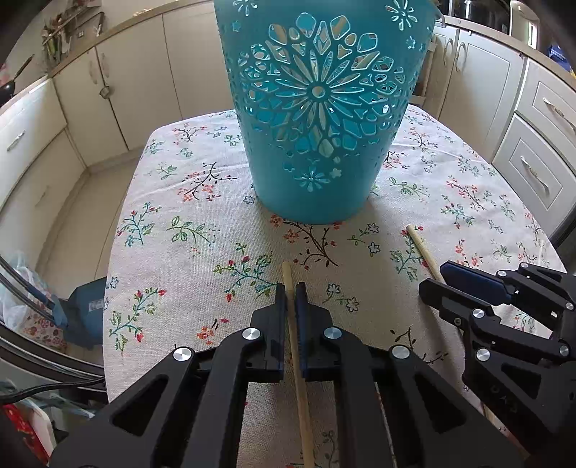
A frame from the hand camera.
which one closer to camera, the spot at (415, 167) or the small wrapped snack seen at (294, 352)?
I can't tell, because I don't see any small wrapped snack.

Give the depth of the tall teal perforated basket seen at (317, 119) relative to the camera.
about 0.093 metres

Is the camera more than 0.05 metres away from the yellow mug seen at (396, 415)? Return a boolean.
I don't see a yellow mug.

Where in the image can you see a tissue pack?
I can't spot any tissue pack.

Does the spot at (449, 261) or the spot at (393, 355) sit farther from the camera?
the spot at (449, 261)

